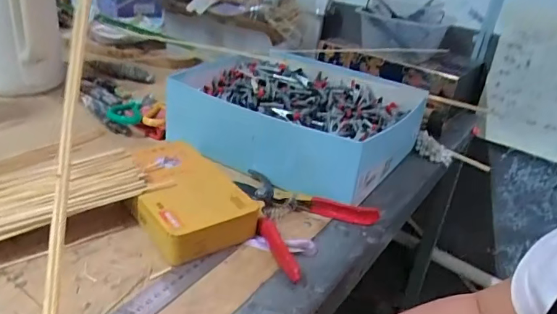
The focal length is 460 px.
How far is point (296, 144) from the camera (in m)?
0.660
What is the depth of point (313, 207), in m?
0.528
